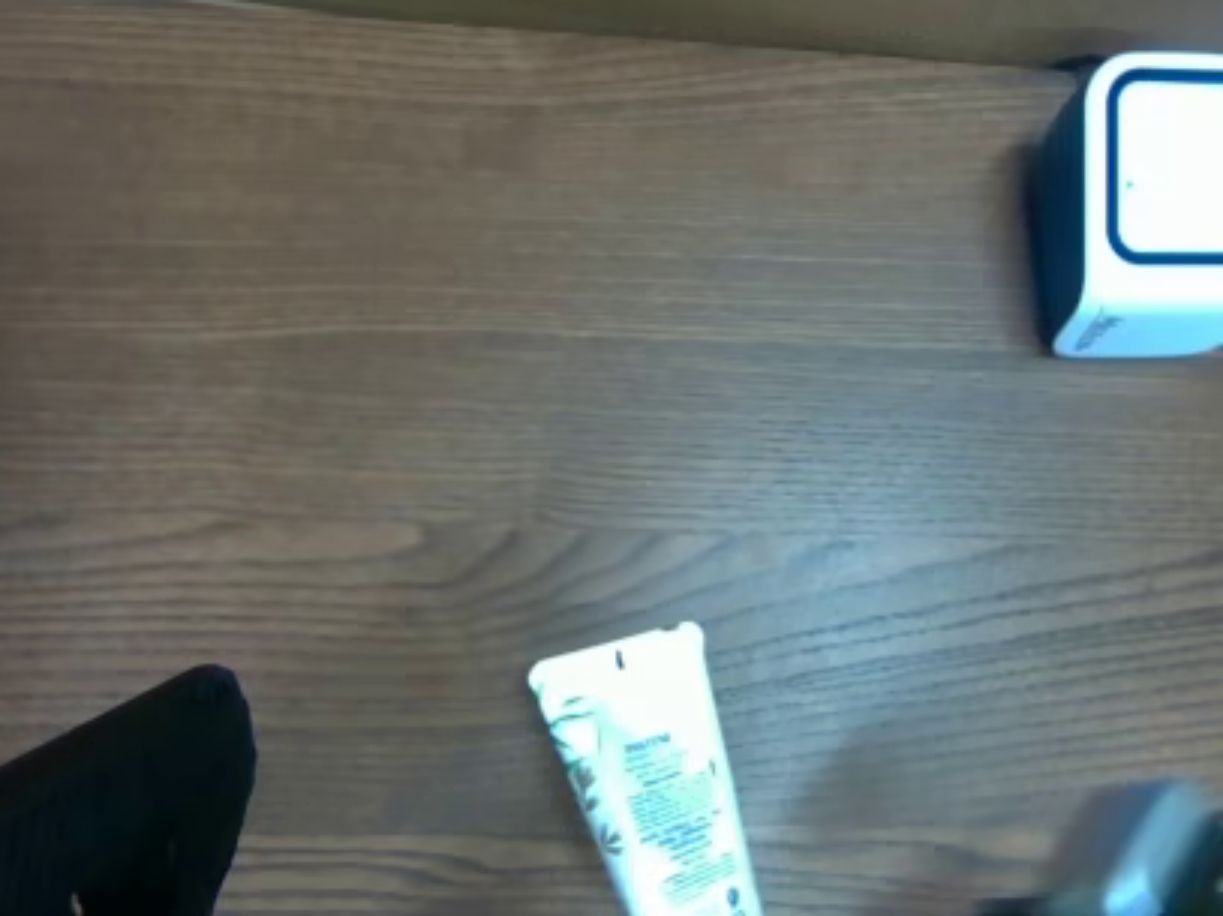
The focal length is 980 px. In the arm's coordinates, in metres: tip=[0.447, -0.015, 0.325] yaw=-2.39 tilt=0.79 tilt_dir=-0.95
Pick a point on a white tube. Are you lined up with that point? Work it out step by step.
White tube: pixel (626, 695)
Spot straight below the gripper: (646, 712)
Offset right in the picture ≈ -0.008 m
Offset up in the picture ≈ 0.006 m
Picture right, in the arm's axes = (cos(yaw), sin(yaw)) = (cos(-2.39), sin(-2.39)) = (-0.731, -0.683)
Picture up, in the arm's axes = (-sin(yaw), cos(yaw)) = (0.683, -0.731)
Move = offset right × picture right + offset up × picture up = -0.008 × (-0.731, -0.683) + 0.006 × (0.683, -0.731) = (0.010, 0.001) m
Target = tip + move = (0.447, -0.015) + (0.010, 0.001) = (0.457, -0.014) m
Length of the move = √(0.010² + 0.001²) = 0.010 m
Lined up (within 0.02 m)? 0.010 < 0.02, so yes
